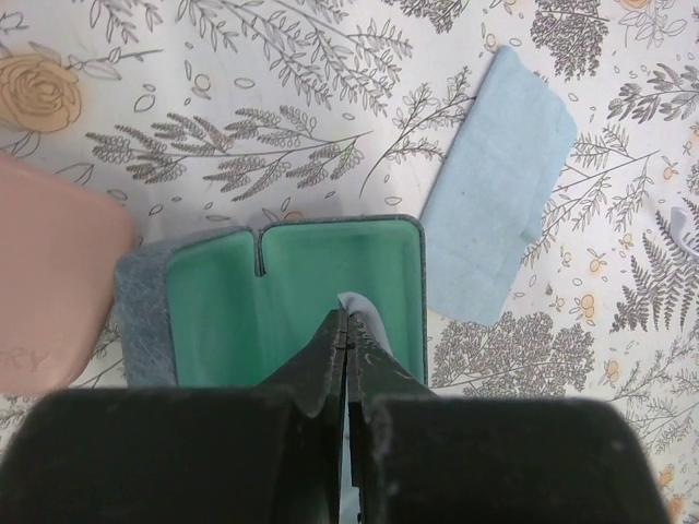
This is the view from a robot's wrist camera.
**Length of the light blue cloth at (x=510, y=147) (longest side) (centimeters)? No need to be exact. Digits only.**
14

